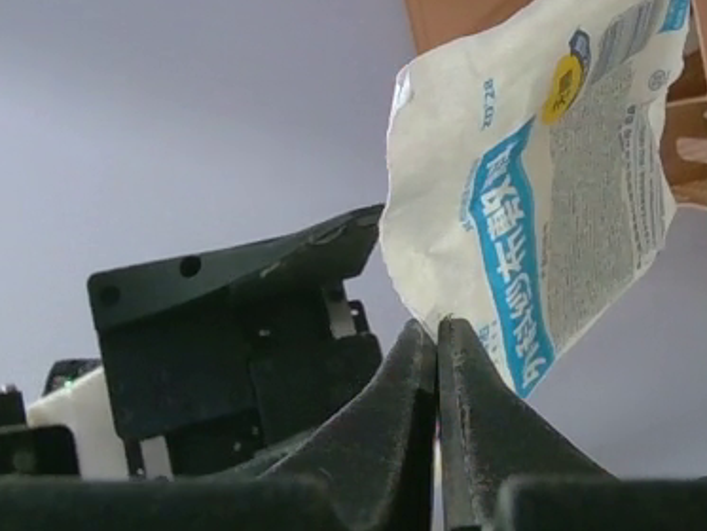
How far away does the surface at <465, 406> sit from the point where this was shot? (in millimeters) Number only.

97

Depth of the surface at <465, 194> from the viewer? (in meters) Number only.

0.146

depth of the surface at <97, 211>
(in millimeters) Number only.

851

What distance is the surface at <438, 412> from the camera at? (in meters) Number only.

0.101

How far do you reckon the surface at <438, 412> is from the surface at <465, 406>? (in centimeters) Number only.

0.5

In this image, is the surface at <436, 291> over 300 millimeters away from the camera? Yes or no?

No.

